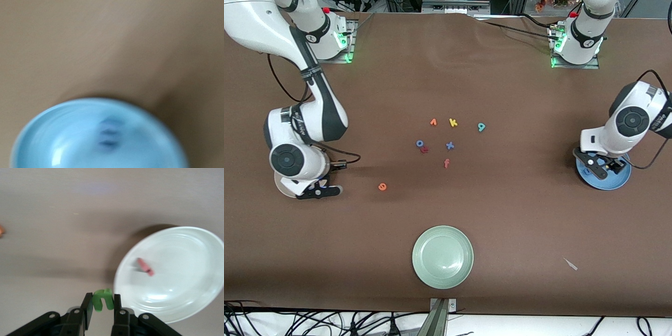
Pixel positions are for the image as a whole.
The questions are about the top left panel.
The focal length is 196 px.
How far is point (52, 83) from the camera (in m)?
0.213
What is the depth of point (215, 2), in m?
0.179
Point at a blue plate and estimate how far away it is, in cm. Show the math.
Pixel: (37, 139)
Edge pixels: (10, 163), (187, 163)
Span in pixels = 187 - 10 = 177 px
Physical span ≈ 20.7 cm
Distance = focal length × physical span / span in pixels = 196 × 20.7 / 177 = 22.9 cm
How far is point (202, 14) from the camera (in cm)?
18.2
